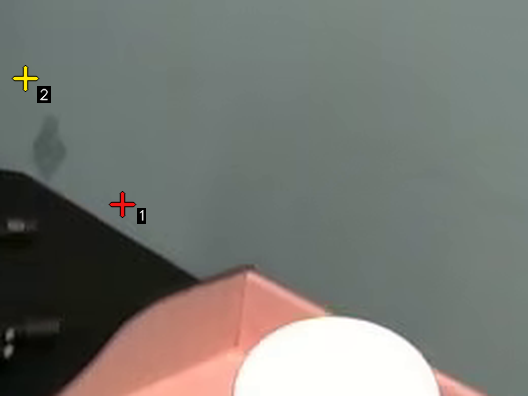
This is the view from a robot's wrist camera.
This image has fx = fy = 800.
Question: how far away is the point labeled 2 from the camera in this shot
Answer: roughly 0.934 m

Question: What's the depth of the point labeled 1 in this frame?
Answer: roughly 0.850 m

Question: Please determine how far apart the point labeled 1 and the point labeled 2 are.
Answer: roughly 0.210 m

